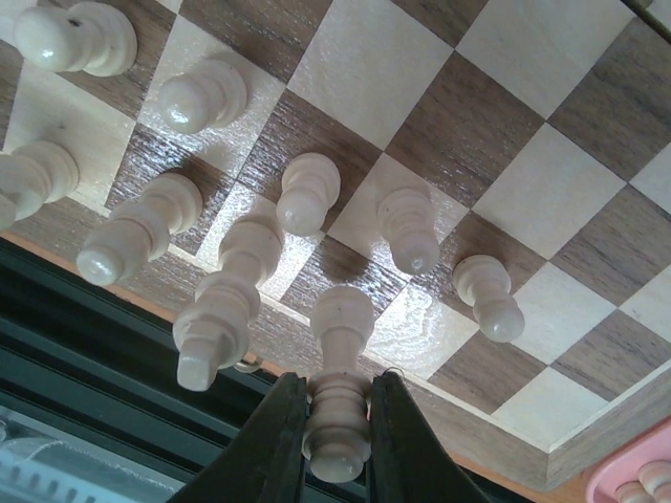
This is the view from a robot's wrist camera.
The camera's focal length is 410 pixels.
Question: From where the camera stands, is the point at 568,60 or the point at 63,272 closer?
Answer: point at 568,60

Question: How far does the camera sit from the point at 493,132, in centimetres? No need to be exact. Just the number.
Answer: 11

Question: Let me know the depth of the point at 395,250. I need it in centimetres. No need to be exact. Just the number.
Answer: 10

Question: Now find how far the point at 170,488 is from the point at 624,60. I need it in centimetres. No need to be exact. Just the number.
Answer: 27

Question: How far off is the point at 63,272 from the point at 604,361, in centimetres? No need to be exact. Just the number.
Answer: 23

